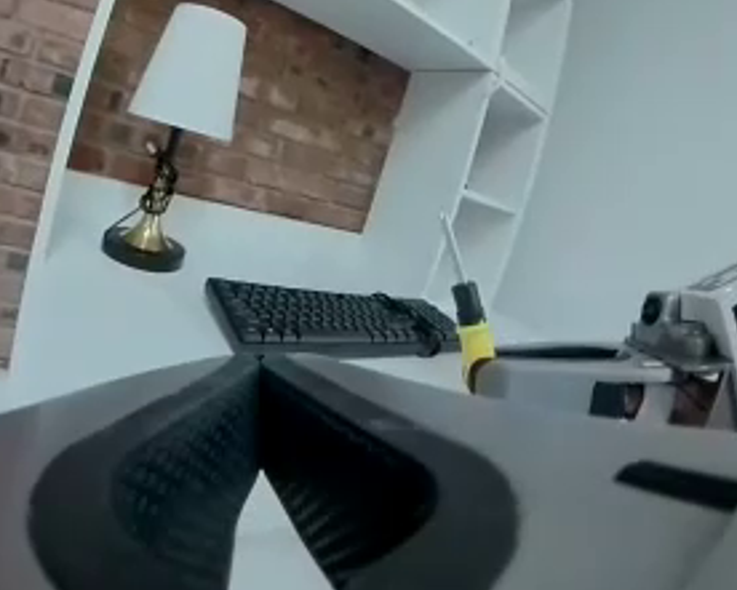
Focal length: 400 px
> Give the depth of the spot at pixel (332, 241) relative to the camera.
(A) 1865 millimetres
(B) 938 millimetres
B
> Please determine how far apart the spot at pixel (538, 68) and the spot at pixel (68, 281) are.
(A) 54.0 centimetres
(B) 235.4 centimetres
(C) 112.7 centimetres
C
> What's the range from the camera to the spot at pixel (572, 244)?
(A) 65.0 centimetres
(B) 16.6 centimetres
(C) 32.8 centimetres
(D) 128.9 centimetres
D
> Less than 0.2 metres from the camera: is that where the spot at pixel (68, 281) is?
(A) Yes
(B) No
B
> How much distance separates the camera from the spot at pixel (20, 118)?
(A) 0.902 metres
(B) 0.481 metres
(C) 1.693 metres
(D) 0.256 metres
B
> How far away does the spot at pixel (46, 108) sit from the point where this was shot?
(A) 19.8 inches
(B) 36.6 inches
A
